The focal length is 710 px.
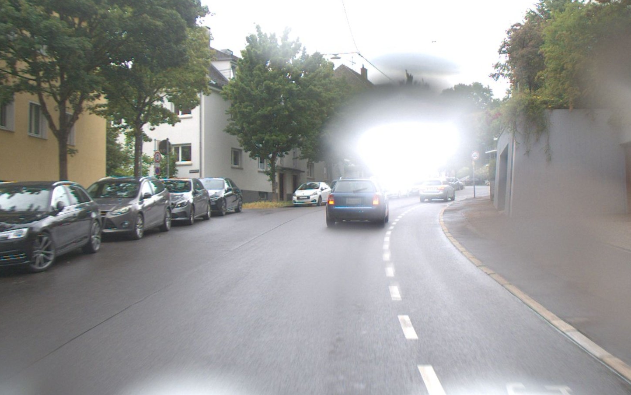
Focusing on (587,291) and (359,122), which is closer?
(587,291)

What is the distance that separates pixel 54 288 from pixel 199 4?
12.0 meters

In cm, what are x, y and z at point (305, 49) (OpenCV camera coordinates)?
(-59, -871, 4329)

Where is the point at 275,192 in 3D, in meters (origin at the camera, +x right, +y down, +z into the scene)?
(-2.52, -0.28, 44.98)

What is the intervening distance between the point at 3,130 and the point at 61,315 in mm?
16479

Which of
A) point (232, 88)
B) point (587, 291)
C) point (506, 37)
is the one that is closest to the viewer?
point (587, 291)

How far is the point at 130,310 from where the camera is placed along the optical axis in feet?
25.8

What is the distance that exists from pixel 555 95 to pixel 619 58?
3088 mm

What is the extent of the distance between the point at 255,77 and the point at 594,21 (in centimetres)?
2276

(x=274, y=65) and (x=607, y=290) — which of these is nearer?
(x=607, y=290)

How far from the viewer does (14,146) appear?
22864 mm

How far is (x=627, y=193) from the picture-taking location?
22.9 meters

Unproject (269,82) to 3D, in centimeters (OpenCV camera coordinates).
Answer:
(-272, -639, 4113)

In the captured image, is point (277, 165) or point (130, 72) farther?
point (277, 165)

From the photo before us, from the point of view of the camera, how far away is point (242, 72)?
4192 centimetres

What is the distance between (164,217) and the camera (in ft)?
64.3

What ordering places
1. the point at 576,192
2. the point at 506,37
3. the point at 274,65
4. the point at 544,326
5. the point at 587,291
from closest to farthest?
1. the point at 544,326
2. the point at 587,291
3. the point at 576,192
4. the point at 506,37
5. the point at 274,65

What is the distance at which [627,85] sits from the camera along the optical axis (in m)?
23.0

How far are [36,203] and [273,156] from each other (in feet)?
102

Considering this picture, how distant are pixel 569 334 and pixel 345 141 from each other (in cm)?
4952

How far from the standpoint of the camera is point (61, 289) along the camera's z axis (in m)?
9.60

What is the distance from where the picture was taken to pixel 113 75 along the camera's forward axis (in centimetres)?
2173

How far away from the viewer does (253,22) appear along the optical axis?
4433 cm
